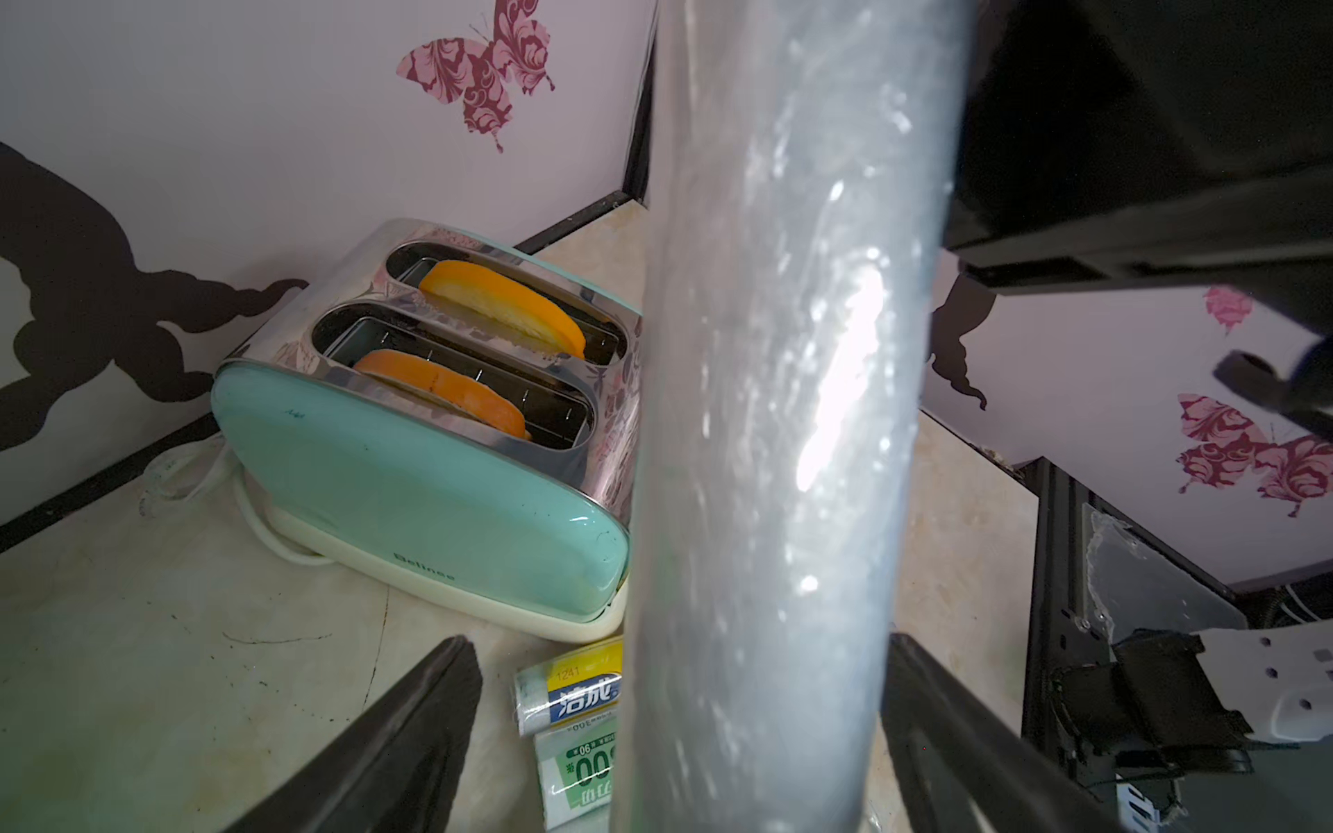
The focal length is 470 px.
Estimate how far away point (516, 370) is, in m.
0.263
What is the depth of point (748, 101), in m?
0.057
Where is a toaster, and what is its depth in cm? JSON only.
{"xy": [474, 516], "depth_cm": 24.7}
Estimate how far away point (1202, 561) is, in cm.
63.3
